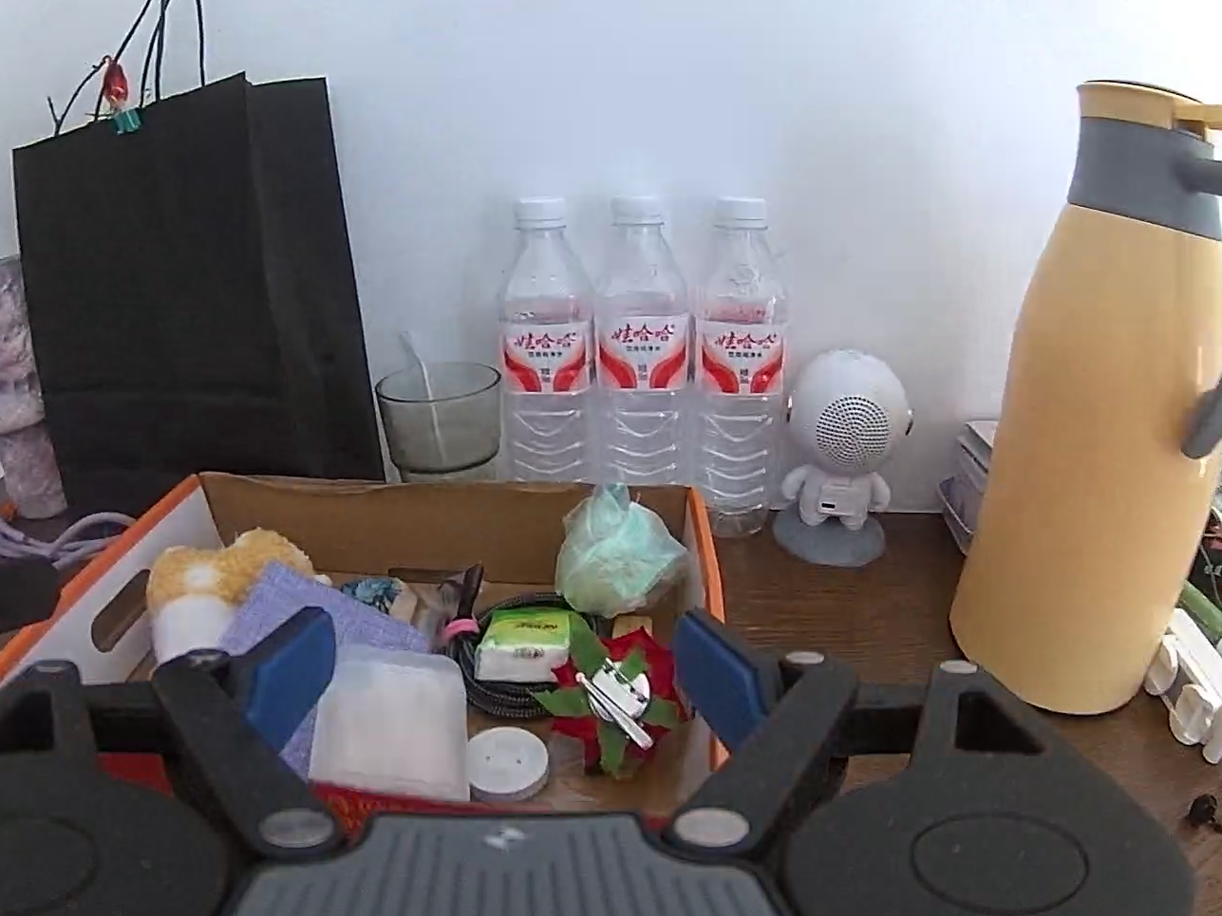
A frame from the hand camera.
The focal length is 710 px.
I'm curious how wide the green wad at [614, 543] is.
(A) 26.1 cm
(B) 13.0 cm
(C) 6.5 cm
(C) 6.5 cm
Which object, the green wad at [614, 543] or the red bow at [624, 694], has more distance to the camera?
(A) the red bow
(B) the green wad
(B) the green wad
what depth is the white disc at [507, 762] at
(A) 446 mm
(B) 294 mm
(B) 294 mm
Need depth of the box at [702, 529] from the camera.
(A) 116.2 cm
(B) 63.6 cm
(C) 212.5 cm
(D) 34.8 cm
(D) 34.8 cm
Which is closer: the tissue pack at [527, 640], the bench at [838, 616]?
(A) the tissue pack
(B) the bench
(A) the tissue pack
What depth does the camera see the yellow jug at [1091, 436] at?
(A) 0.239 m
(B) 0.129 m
(A) 0.239 m
